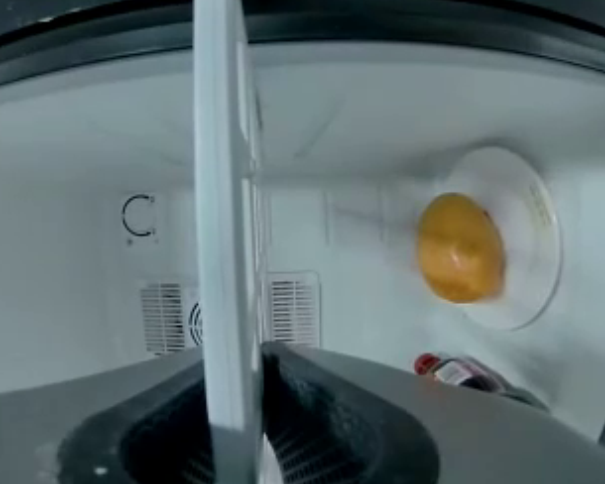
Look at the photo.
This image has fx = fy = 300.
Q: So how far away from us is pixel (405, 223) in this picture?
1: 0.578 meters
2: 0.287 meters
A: 2: 0.287 meters
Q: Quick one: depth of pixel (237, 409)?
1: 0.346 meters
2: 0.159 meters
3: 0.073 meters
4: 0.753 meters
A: 3: 0.073 meters
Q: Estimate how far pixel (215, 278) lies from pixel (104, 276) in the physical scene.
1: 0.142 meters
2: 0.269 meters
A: 2: 0.269 meters
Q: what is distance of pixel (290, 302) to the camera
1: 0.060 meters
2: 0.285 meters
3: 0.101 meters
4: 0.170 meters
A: 2: 0.285 meters
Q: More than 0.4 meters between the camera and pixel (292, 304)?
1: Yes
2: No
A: 2: No
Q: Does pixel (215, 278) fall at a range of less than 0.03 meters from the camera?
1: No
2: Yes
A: 1: No
